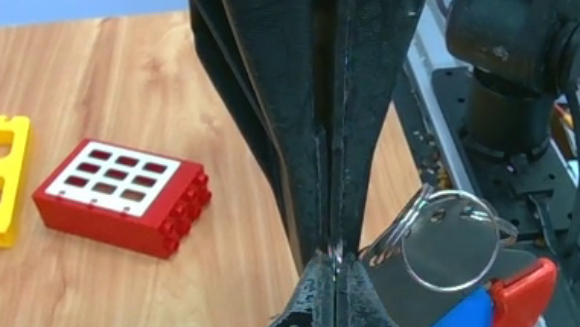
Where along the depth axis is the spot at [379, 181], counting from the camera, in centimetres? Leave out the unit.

48.5

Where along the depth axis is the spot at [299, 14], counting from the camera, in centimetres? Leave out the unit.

12.7

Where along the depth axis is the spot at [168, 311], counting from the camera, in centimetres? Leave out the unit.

40.9

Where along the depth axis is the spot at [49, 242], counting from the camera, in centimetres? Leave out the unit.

45.9

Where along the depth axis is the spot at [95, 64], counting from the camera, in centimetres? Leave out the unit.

62.5

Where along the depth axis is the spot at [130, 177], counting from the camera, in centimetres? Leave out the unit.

45.5

